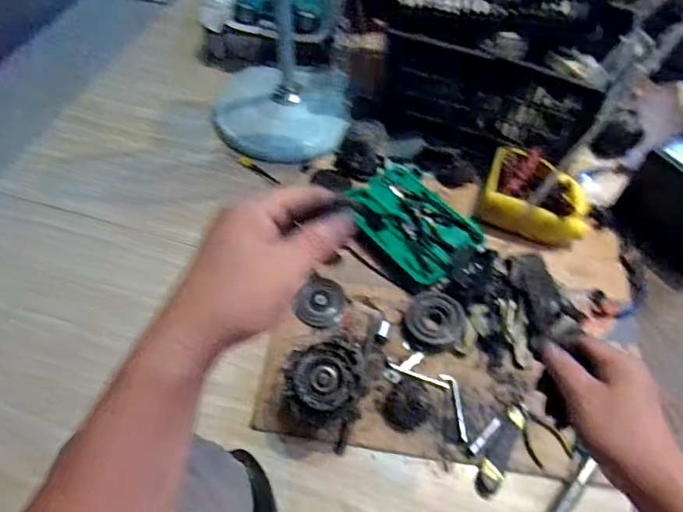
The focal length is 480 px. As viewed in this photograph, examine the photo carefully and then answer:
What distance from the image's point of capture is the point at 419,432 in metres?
0.840

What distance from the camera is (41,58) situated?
68.99 inches

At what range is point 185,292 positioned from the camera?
26.4 cm

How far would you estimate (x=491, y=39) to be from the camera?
108.3cm

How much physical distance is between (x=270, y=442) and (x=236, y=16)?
3.794 feet

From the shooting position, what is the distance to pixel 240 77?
1.450 m

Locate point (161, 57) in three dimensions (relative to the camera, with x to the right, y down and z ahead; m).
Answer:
(-0.697, -0.766, 1.860)

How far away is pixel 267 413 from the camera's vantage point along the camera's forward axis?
0.848 meters

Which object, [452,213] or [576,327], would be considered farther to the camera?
[452,213]

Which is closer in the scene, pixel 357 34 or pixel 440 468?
pixel 440 468

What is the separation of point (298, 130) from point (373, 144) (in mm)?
220

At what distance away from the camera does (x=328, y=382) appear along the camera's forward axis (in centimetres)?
70.6

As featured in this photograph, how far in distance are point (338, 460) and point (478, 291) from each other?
410 millimetres

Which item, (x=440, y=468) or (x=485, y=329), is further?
(x=485, y=329)

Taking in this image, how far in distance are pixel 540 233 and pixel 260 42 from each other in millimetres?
988

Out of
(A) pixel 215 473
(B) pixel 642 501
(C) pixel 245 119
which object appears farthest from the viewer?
(C) pixel 245 119

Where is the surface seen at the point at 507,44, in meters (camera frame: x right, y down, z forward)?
(0.374, -0.476, 1.084)

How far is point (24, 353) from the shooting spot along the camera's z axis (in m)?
1.444

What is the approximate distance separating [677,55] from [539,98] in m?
0.691

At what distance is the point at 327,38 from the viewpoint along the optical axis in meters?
1.357

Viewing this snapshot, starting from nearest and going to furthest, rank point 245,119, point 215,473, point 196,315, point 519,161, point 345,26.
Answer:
1. point 196,315
2. point 215,473
3. point 519,161
4. point 245,119
5. point 345,26

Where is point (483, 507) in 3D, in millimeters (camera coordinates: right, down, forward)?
(230, 409, 783)

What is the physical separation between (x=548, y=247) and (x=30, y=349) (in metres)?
1.478
